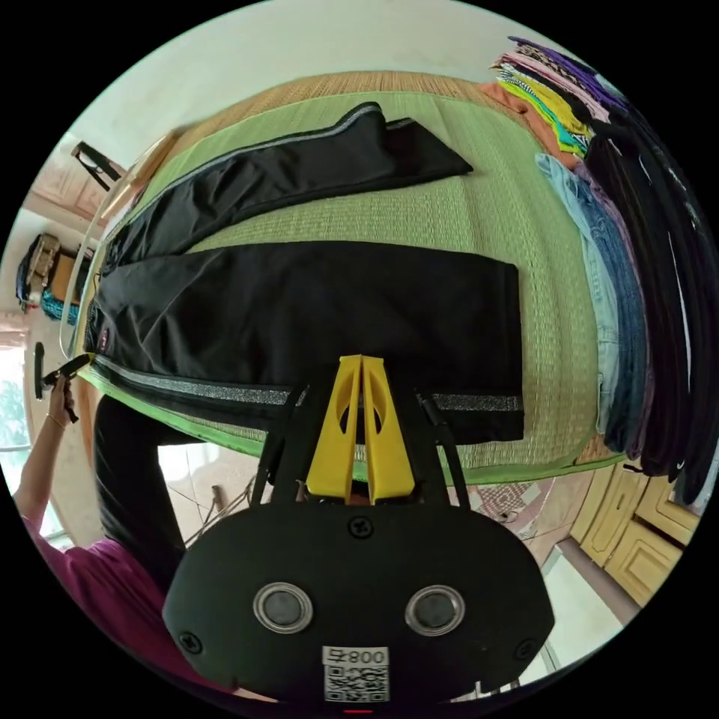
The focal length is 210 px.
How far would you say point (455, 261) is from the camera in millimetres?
190

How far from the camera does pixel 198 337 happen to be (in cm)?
19.9

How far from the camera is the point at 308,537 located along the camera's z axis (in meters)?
0.04

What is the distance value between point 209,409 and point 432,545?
0.781 feet

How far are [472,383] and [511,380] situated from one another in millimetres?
46

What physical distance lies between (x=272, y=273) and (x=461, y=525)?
24.6 centimetres

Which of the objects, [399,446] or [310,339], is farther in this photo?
[310,339]

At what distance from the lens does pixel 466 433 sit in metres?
0.17

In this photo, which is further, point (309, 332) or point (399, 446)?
point (309, 332)

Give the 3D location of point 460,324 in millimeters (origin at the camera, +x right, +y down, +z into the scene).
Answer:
(90, -36, 179)

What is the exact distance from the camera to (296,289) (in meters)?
0.20

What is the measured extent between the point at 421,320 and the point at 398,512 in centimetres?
16.2

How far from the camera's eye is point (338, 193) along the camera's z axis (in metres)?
0.21

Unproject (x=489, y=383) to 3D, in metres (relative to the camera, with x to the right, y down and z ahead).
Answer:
(0.117, 0.017, 0.173)

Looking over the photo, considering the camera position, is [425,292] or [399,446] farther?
[425,292]

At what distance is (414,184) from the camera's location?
0.663 ft

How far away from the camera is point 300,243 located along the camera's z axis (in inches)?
8.19

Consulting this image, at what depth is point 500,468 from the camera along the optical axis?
0.17 metres

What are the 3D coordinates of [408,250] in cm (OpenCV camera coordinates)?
(4.7, -11.7, 19.6)

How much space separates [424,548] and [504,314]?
21.2 cm

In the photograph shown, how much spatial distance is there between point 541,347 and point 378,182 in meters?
0.27
